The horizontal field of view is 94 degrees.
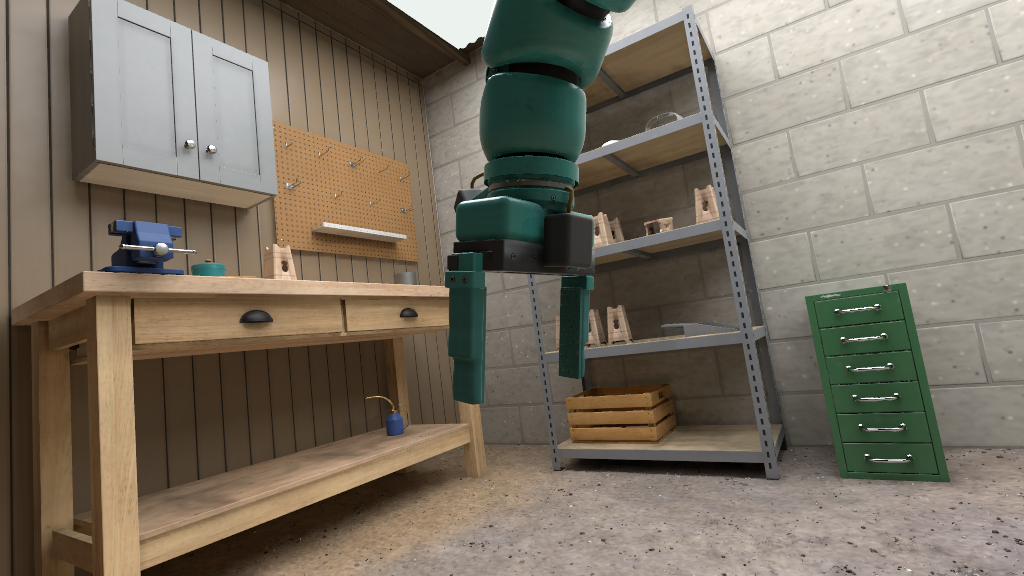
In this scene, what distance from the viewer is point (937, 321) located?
5.911 feet

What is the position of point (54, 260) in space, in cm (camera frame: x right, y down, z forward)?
(-148.0, -8.9, 155.5)

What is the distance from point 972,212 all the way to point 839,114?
59.7cm

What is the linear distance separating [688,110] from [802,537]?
1.851 metres

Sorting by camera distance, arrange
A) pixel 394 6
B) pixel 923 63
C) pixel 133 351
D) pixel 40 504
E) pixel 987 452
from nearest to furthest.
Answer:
pixel 133 351, pixel 40 504, pixel 987 452, pixel 923 63, pixel 394 6

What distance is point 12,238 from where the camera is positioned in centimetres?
148.2

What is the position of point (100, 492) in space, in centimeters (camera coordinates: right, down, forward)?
(-94.9, 47.2, 110.9)

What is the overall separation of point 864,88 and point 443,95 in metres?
2.304

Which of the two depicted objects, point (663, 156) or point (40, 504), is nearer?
point (40, 504)

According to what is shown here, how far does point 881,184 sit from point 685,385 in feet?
3.774

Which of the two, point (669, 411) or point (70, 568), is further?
point (669, 411)

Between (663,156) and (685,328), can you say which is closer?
(685,328)

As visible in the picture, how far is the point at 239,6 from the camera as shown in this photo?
2253mm

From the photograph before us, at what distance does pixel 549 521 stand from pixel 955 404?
1.558 meters

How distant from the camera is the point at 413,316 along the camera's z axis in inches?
80.43

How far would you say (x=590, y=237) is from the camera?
0.336 metres

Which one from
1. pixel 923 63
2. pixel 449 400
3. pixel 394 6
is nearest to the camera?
pixel 923 63

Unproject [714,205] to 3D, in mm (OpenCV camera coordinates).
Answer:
(810, -330, 1922)

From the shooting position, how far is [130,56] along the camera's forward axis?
5.394 feet

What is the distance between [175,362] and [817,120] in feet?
8.978

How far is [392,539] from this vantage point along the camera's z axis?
158.6 cm

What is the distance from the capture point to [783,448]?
2020 millimetres

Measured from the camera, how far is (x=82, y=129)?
1.580m
